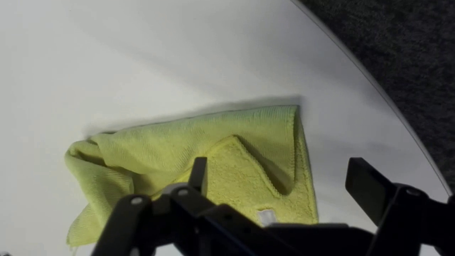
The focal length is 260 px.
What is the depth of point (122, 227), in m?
0.091
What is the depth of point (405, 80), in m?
0.786
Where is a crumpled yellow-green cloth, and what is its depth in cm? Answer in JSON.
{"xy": [167, 145], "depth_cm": 23.6}
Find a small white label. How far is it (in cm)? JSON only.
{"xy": [267, 217], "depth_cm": 26.4}
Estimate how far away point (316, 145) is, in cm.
21.3
